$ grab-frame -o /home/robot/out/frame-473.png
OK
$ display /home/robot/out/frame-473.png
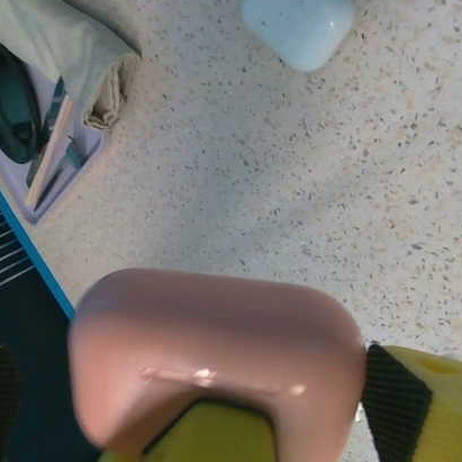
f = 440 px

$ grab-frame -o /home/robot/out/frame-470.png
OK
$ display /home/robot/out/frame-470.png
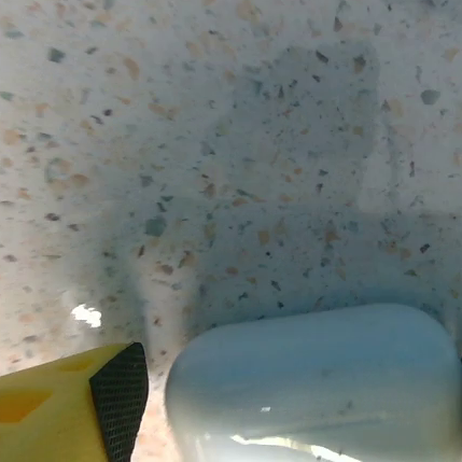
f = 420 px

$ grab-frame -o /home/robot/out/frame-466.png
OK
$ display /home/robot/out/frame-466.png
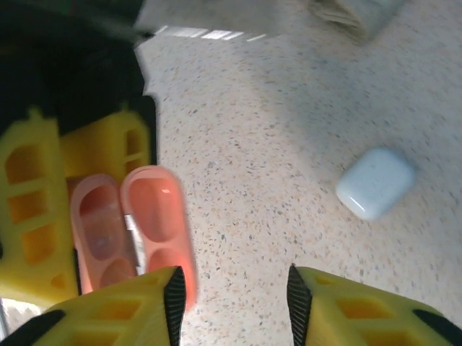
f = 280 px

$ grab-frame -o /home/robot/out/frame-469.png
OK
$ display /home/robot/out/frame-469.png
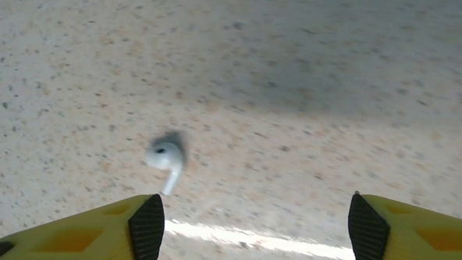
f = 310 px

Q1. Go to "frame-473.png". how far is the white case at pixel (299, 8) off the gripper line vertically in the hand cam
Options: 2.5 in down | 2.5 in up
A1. 2.5 in up

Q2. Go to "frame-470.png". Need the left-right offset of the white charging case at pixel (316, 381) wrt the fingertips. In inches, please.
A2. 0.1 in to the right

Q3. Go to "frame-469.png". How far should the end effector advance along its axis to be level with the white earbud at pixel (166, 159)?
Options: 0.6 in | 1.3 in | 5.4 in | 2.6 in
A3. 2.6 in

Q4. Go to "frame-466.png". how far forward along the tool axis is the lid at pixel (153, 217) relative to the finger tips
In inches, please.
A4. 0.8 in

